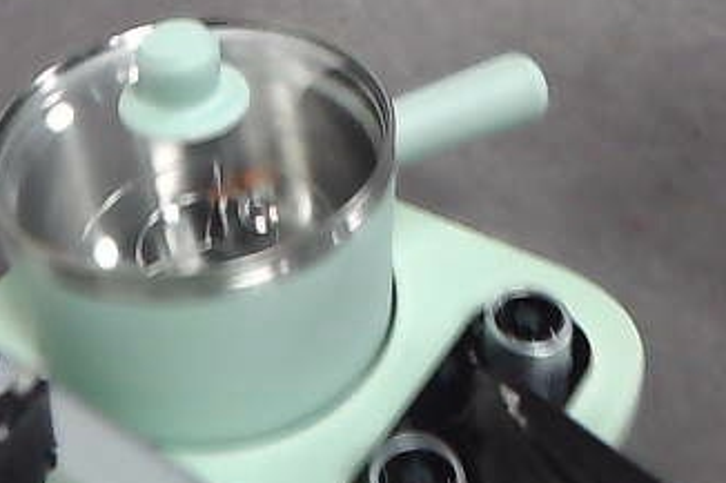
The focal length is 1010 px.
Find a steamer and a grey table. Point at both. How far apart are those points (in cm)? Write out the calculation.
Steamer: pixel (203, 319), depth ≈ 34.0 cm
Grey table: pixel (691, 27), depth ≈ 67.1 cm
Difference in the image plane ≈ 33.5 cm
Depth difference = 67.1 − 34.0 = 33.1 cm
Straight-line distance = √(difference in the image plane² + depth difference²) = √(33.5² + 33.1²) = 47.1 cm
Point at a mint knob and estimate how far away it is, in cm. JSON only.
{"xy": [181, 83], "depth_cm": 36.2}
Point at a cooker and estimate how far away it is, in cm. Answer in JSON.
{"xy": [201, 372], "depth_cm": 35.6}
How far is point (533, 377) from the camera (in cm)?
38.9
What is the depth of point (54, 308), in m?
0.360
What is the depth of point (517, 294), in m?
0.409
